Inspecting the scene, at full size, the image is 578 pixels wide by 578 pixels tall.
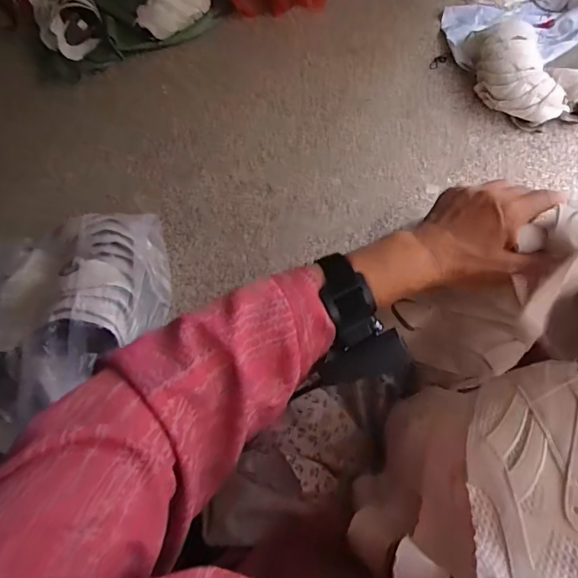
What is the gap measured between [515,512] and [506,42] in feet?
3.72

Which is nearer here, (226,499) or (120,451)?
(120,451)

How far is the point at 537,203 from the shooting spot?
324 millimetres

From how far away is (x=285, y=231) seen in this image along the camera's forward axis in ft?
3.30

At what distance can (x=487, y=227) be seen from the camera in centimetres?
31.9

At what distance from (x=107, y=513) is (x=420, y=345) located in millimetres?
290

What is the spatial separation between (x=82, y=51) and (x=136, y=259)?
2.990ft

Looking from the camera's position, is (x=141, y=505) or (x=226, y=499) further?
(x=226, y=499)

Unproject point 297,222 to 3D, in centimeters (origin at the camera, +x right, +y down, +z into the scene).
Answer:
(2.3, -16.4, 100.5)

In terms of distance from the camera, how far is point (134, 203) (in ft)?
3.46

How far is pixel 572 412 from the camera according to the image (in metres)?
0.27

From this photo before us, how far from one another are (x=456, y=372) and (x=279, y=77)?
1148mm

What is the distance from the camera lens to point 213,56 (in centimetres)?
135.7

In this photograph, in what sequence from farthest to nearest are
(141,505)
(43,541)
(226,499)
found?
(226,499) → (141,505) → (43,541)

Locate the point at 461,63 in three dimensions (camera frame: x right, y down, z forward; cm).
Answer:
(52.1, -67.8, 115.0)

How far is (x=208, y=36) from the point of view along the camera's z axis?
140.6 centimetres

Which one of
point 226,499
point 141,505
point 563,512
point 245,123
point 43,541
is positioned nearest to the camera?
point 43,541

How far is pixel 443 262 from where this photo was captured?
1.052 feet

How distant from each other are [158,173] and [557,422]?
1071 millimetres

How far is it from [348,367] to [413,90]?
110.1 centimetres

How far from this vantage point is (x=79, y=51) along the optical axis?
1321 millimetres

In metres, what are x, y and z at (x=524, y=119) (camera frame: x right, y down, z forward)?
(0.597, -0.429, 0.972)

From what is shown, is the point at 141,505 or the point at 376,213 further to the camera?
the point at 376,213
